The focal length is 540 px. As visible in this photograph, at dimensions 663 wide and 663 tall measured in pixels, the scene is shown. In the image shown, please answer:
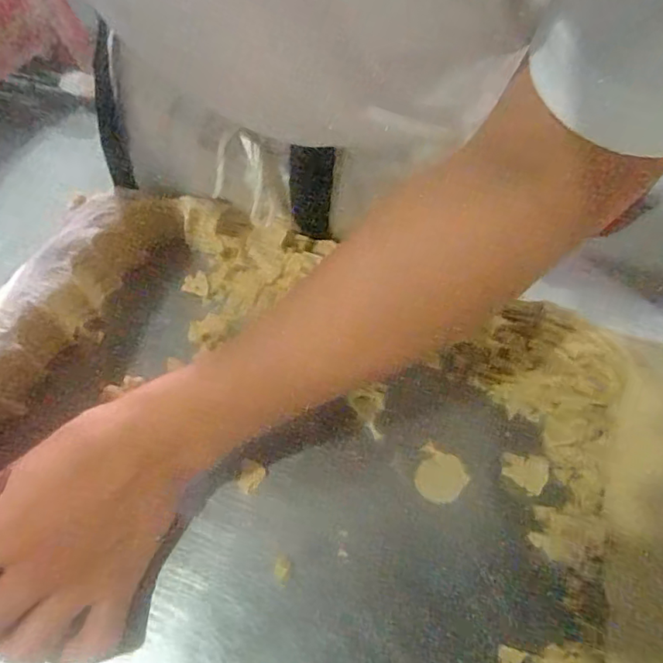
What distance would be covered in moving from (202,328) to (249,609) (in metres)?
0.194

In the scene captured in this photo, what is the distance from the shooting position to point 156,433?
11.29 inches

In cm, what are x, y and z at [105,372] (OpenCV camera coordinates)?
(-16.7, 3.1, 39.6)

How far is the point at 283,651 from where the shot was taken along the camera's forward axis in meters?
0.280

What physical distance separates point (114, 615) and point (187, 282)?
9.09 inches

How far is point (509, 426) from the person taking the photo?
35.8cm

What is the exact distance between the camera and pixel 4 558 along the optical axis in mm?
263

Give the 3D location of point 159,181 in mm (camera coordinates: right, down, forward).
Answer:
(-139, -121, 438)

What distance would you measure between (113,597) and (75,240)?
0.816 feet

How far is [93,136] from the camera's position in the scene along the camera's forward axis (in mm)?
2021

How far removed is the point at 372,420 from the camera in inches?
13.73

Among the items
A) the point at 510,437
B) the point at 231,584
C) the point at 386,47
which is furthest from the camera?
the point at 510,437

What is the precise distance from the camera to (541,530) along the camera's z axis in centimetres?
31.6

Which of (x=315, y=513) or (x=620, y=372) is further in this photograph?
(x=620, y=372)

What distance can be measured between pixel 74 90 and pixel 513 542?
197.6 centimetres

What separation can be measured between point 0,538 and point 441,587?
0.231m

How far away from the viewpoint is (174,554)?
1.009 feet

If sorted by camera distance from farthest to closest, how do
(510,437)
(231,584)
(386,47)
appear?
1. (510,437)
2. (231,584)
3. (386,47)

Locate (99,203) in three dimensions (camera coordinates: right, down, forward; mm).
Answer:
(-180, -99, 419)

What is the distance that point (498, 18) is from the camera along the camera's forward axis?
0.243 m

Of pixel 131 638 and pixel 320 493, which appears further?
pixel 320 493

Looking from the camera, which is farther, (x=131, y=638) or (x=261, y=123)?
(x=261, y=123)

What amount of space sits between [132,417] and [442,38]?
9.70 inches
